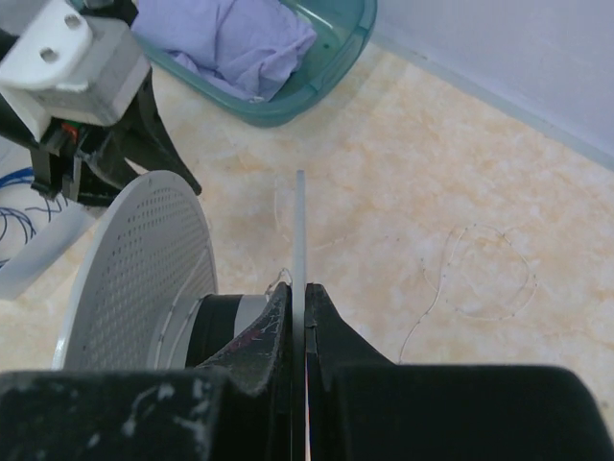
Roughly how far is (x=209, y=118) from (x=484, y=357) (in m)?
0.44

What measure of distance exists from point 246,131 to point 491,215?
0.33m

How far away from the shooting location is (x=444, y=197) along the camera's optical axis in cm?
51.3

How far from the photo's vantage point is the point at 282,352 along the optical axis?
0.09 metres

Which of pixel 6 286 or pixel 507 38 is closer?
pixel 6 286

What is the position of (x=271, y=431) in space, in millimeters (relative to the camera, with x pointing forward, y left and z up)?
(52, 4, -25)

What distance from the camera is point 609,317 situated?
0.47 m

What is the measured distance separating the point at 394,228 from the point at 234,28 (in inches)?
11.97

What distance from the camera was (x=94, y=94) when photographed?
0.581 feet

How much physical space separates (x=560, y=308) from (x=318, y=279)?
285 mm

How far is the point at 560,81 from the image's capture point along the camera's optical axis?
501 mm

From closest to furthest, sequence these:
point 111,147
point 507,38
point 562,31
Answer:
point 111,147 < point 562,31 < point 507,38

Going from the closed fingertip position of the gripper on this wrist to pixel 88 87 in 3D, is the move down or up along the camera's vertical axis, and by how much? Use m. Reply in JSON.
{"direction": "up", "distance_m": 0.081}

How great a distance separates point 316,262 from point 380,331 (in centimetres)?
10.8

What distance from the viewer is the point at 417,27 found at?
55.8 cm

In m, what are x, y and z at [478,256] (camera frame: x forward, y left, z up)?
(0.491, -0.206, -0.032)

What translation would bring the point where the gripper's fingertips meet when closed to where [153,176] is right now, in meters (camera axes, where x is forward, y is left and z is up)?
(0.018, 0.061, 0.043)

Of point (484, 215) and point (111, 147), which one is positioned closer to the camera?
point (111, 147)

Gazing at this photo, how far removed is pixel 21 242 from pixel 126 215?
440 millimetres

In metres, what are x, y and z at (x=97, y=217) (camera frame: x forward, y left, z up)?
(0.507, 0.254, 0.016)

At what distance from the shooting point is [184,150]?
53.2cm

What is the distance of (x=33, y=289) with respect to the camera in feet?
1.59

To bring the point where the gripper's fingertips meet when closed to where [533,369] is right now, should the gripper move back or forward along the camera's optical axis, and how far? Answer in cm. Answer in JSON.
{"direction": "back", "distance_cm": 11.5}

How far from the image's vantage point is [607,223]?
502 mm

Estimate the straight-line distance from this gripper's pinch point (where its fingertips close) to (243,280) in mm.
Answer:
346

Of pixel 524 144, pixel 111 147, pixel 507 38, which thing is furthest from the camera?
pixel 524 144

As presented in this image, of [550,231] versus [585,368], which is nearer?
[585,368]
